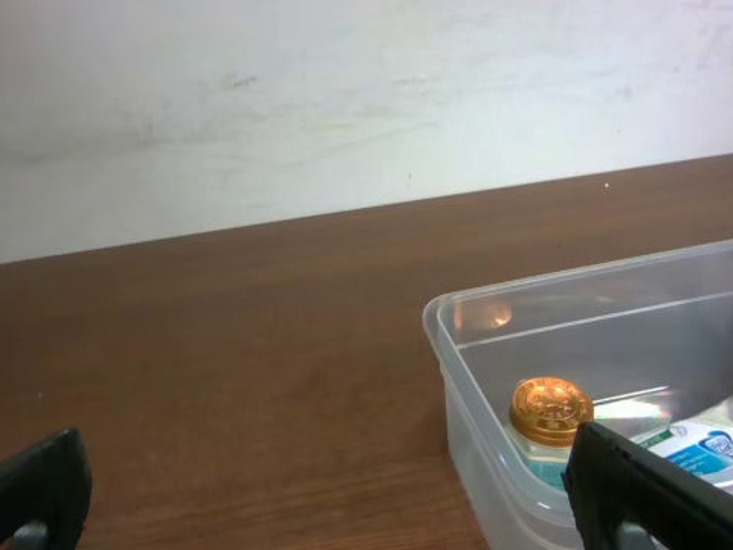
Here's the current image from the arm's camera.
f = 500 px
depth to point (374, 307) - 0.435 metres
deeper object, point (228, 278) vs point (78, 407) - Point (228, 278)
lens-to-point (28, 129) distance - 0.520 metres
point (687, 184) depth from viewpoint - 0.596 metres
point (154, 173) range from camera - 0.564 metres
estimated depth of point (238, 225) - 0.610 metres
